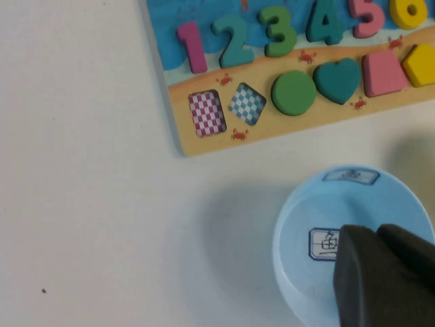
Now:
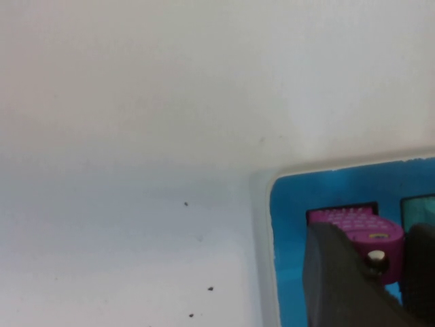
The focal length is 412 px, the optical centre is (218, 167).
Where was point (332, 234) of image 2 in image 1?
on the gripper
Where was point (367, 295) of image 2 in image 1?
on the gripper
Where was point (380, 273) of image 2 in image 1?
on the gripper
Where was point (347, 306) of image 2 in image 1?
on the gripper
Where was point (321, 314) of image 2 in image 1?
on the gripper
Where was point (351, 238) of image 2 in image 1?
on the gripper
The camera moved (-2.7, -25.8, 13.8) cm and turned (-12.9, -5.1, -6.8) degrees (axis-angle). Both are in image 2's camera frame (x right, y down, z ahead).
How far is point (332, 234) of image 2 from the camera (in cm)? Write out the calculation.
In image 1: it moves with the camera, so can't triangulate
Depth ~ 10.4 cm
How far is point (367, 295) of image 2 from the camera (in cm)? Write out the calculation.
In image 1: it moves with the camera, so can't triangulate
Depth ~ 7.4 cm
